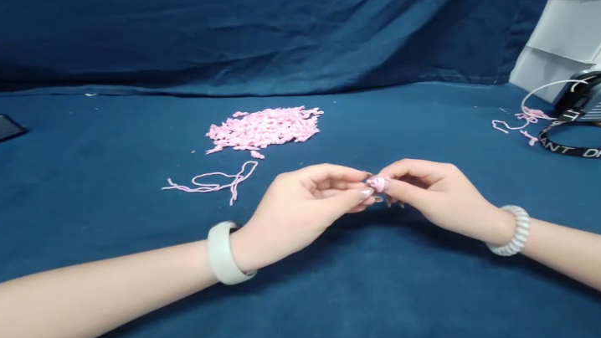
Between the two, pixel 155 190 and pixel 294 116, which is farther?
pixel 294 116

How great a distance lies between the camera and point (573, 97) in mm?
374

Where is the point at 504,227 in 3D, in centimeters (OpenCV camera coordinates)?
(16.5, 6.4, 20.2)

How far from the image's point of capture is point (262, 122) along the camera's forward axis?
494 mm

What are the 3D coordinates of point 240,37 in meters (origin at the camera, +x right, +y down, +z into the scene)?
(-0.135, -0.392, 0.568)

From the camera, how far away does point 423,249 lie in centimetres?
26.5

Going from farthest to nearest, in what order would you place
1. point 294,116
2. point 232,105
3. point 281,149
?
point 232,105
point 294,116
point 281,149

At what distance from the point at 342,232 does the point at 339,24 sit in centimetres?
55.7

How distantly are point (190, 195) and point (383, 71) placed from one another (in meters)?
0.543

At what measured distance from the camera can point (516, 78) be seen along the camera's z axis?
22.68 inches

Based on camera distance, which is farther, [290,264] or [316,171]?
[290,264]

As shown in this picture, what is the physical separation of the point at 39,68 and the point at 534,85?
4.233ft

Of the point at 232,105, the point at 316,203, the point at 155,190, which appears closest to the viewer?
the point at 316,203

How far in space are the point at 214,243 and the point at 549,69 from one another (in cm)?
73.4

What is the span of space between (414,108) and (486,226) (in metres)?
0.409

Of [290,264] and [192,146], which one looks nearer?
[290,264]

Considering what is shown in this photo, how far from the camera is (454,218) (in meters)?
0.212

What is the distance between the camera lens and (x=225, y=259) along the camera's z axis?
0.210 metres

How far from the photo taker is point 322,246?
0.936 feet

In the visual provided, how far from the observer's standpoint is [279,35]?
55.2 cm

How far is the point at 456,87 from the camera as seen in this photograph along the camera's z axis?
61.7 centimetres

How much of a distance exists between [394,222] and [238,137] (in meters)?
0.319

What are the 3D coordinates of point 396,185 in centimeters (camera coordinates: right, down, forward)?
(8.5, 2.0, 22.8)
